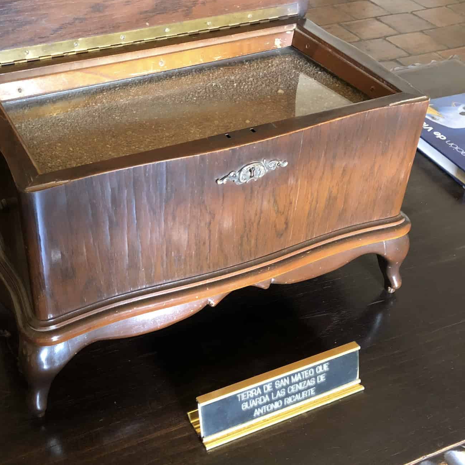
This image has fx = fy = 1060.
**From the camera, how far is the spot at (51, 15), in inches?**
About 47.7 inches

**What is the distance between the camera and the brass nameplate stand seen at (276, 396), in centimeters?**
About 114.5 centimeters

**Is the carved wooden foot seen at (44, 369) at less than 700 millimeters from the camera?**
Nope

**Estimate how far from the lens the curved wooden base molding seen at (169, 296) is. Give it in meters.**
About 1.125 meters

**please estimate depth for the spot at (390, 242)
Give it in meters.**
About 1.256 meters

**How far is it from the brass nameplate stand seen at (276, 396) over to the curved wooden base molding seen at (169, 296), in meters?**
About 0.160 meters

